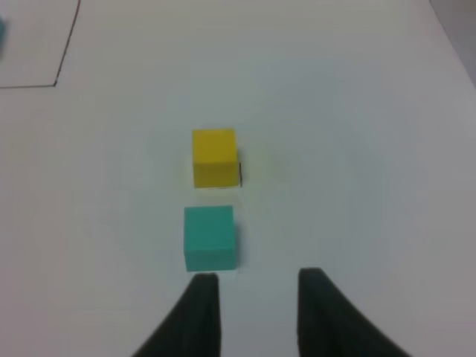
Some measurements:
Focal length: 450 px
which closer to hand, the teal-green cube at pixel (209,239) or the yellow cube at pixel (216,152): The teal-green cube.
